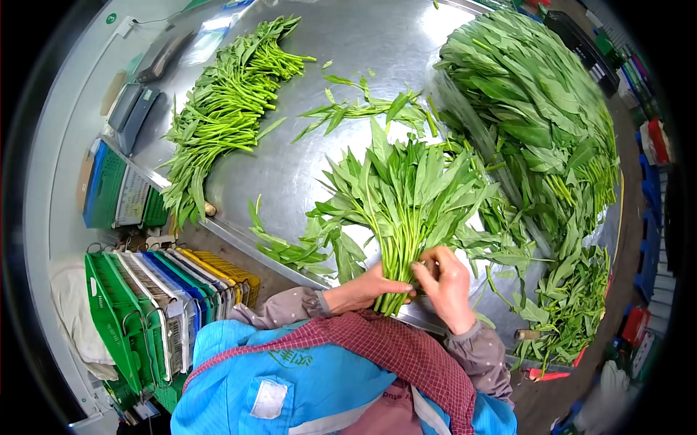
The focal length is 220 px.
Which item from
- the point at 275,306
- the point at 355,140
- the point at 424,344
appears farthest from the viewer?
the point at 355,140

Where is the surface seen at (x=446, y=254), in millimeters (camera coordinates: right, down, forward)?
(146, 45, 285)

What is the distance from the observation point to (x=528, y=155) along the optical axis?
0.275 m

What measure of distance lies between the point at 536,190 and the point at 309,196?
1.549ft

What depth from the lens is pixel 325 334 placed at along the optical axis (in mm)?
233

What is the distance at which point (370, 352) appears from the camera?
0.214m

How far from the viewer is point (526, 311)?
0.362 meters

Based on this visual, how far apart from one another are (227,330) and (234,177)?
1.326 ft

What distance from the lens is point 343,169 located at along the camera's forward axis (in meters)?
0.448

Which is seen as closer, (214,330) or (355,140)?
(214,330)

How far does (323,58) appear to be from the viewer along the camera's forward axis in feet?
1.629

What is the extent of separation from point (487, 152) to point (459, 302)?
1.068 feet

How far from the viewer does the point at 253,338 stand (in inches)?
8.74

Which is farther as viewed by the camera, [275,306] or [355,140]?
[355,140]

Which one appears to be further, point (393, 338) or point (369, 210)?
point (369, 210)

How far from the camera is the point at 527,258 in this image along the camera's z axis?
0.376 metres

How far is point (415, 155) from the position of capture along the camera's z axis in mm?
428

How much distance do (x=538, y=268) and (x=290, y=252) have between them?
1.988 ft

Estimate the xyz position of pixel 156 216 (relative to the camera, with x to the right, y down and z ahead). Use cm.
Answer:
(-153.1, -4.8, 136.6)

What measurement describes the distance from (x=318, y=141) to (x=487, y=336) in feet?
1.649

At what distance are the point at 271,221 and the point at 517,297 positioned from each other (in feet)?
2.003

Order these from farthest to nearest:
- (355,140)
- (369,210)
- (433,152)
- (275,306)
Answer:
(355,140) → (433,152) → (369,210) → (275,306)

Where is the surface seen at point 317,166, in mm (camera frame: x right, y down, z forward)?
(-54, -123, 480)
